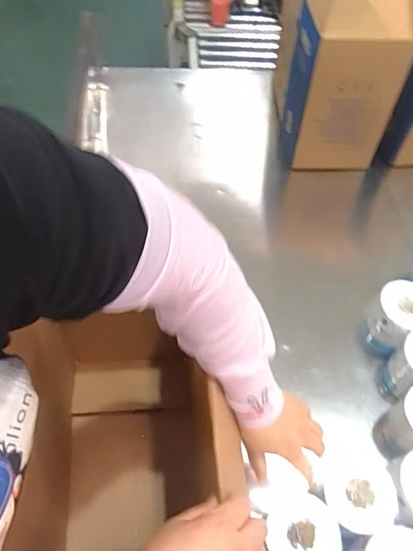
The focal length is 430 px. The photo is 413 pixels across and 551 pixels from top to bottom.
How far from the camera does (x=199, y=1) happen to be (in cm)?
221.6

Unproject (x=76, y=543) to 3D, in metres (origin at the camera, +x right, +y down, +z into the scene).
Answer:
(-0.192, 0.405, 0.634)

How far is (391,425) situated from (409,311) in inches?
8.20

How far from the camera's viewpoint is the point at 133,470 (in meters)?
0.700

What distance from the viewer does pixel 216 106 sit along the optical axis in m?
1.344

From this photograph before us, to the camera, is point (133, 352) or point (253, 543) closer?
point (253, 543)

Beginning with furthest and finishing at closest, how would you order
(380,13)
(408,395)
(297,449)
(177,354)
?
(380,13) > (177,354) > (408,395) > (297,449)

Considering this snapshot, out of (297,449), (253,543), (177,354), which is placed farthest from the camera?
(177,354)

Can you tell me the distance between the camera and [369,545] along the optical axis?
0.549 metres

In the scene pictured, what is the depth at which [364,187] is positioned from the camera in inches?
46.59

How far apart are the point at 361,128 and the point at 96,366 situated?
786 millimetres

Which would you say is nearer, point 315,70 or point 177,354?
point 177,354

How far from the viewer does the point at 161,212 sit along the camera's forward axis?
31.4 centimetres

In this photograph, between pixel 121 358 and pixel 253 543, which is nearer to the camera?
pixel 253 543

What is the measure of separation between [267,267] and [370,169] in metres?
0.425

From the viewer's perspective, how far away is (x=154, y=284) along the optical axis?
32.0cm

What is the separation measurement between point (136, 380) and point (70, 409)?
118 mm

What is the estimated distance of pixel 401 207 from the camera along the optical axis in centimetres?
113.3

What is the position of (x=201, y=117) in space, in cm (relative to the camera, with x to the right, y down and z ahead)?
(-0.8, -48.6, 140.6)

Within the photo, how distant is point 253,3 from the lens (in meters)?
2.162

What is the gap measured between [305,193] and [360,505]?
877mm

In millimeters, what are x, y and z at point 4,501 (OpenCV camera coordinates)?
(-114, 130, 245)

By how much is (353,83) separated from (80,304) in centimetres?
90.6
